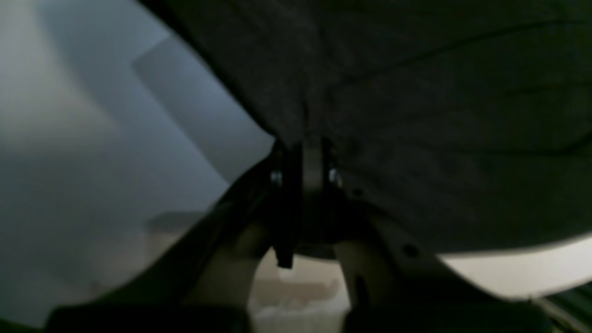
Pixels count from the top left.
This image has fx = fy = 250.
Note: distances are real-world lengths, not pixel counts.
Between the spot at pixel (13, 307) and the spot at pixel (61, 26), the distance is 216 mm.
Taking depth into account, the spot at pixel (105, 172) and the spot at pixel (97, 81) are 63 mm apart.
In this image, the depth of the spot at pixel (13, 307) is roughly 189 mm.
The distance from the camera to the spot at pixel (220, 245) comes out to 64 mm.
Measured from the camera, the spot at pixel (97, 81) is 172 mm away.
